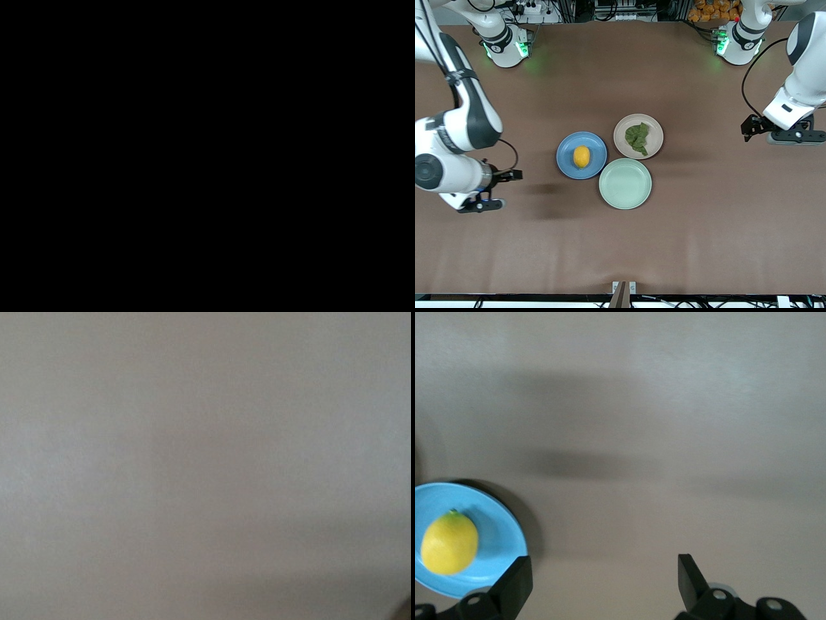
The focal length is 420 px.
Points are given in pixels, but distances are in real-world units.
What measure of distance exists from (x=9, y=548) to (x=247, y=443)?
29.5 cm

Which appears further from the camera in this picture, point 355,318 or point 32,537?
point 355,318

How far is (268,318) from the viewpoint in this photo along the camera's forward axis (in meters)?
0.481

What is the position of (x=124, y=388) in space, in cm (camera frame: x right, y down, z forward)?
(-9.1, -8.6, 46.6)

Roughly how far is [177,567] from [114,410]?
0.189m

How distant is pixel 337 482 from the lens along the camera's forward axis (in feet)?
1.556

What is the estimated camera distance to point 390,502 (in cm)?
47.7

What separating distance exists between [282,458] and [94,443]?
209 millimetres

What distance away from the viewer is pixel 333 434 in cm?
47.7

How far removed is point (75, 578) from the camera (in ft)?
1.475

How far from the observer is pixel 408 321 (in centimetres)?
49.0

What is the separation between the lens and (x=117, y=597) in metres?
0.451

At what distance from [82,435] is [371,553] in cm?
34.9

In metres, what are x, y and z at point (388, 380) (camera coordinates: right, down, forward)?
(0.202, -0.094, 0.485)

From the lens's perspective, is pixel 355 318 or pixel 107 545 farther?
pixel 355 318

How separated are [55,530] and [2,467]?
3.70 inches

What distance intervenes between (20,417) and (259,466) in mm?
275

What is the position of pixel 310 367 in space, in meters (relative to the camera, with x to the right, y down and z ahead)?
(0.115, -0.108, 0.480)

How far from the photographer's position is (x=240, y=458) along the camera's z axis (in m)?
0.469

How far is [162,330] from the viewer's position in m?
0.473
